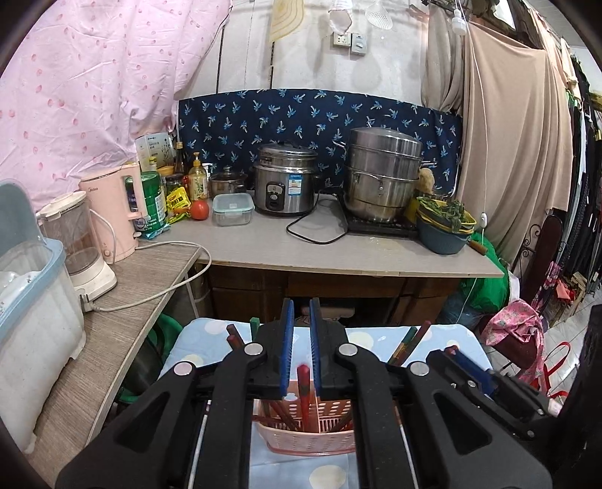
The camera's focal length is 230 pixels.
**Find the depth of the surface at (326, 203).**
That's 107.1 centimeters.

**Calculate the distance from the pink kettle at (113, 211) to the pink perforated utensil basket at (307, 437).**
They're about 63.1 centimeters apart.

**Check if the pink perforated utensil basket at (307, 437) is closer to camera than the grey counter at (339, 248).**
yes

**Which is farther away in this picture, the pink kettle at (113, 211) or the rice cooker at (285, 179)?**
The more distant is the rice cooker.

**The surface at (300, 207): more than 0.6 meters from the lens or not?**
yes

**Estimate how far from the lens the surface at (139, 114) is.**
66.2 centimeters or so.

